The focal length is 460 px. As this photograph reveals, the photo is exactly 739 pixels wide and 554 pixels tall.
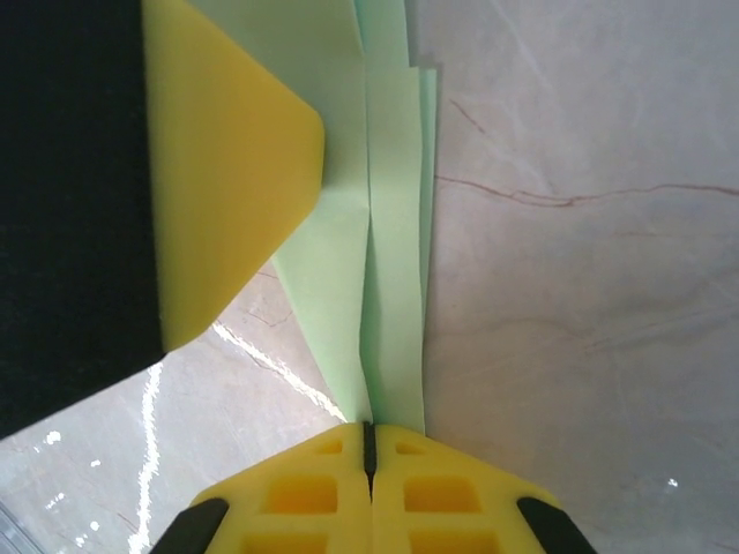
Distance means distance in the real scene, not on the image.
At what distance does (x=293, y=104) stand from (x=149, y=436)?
12.5 cm

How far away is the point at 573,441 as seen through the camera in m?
0.073

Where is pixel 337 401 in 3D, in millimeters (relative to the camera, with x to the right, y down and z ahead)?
(-5, 25, 94)

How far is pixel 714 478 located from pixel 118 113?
87mm

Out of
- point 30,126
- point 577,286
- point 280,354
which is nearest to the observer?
point 30,126

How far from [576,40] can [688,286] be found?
0.035 meters

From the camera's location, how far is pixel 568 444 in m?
0.074

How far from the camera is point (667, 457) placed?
0.219 feet

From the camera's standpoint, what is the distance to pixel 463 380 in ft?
0.262

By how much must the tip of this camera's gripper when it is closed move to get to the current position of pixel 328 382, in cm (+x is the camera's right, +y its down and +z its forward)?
(-0.9, -1.3, 0.1)

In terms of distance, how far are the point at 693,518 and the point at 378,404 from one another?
5.2 cm

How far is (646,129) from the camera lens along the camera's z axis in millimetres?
55

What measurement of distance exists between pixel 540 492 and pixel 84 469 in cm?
18.2

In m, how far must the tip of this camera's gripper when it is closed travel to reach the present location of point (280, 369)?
0.027

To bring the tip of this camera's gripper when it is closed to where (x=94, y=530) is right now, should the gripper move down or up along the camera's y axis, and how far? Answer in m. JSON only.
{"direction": "down", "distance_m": 0.073}

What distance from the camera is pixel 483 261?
0.233 ft

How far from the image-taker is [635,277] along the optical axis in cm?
6.1

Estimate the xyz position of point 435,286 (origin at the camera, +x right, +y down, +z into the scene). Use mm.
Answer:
(12, 1, 77)

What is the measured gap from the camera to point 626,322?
6.4cm

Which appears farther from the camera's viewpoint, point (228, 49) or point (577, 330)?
point (577, 330)

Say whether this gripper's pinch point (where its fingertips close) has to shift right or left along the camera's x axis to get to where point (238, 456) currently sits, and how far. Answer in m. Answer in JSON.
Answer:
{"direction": "left", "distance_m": 0.035}

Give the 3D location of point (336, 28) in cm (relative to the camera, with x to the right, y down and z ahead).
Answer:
(-0.4, -3.8, 6.9)

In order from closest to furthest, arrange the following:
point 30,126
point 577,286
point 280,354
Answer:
point 30,126 → point 577,286 → point 280,354

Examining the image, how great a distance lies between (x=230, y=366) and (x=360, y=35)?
0.079 metres

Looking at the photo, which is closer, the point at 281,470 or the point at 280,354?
the point at 281,470

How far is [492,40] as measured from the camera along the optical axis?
0.061 m
